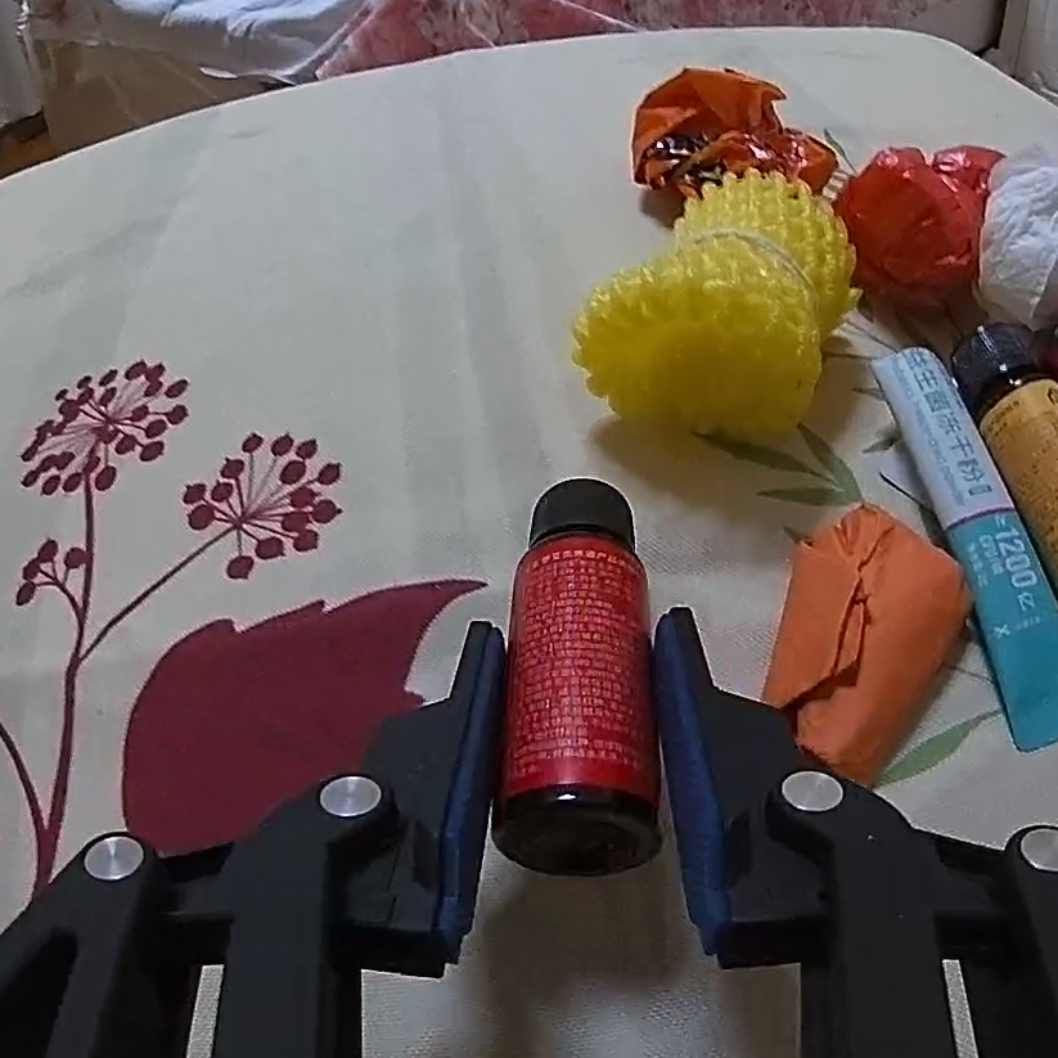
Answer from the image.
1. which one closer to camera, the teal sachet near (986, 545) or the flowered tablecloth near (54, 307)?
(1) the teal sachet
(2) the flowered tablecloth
(1)
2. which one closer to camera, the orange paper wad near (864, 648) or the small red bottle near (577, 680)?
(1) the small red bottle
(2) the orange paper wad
(1)
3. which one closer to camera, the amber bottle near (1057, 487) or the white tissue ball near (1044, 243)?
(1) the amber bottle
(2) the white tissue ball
(1)
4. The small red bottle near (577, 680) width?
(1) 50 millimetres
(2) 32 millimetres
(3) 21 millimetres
(3)
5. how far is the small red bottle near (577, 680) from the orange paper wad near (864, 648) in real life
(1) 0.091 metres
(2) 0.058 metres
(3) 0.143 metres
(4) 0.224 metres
(2)
